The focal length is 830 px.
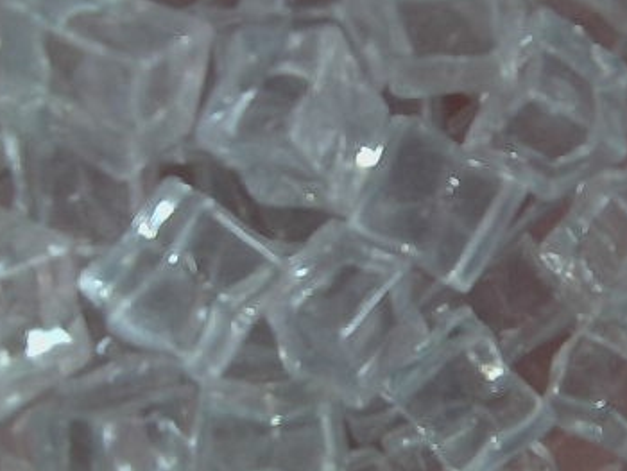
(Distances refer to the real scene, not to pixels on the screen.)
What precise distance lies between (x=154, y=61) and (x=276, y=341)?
2.12 inches

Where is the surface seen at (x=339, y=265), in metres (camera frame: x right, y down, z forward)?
(0.005, 0.005, 0.146)

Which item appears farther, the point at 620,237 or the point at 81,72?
the point at 620,237

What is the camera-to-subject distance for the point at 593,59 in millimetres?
146

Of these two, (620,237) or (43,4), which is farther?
(620,237)

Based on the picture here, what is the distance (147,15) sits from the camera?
13.1 cm

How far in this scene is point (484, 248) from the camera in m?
0.15

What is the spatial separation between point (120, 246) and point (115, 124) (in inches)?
0.79

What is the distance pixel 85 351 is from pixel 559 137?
9.0 cm

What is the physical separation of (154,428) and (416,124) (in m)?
0.07

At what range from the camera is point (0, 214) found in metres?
0.14

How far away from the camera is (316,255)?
5.76 inches

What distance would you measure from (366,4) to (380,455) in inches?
3.36

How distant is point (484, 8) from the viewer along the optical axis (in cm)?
13.5

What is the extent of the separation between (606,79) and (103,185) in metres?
0.09

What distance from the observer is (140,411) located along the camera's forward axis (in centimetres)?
14.8

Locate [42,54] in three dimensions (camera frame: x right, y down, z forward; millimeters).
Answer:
(-40, -27, 130)

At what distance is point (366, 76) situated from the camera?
0.14 meters

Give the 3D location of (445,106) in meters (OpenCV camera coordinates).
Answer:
(0.023, -0.023, 0.146)

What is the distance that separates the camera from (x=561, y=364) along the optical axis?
6.42 inches
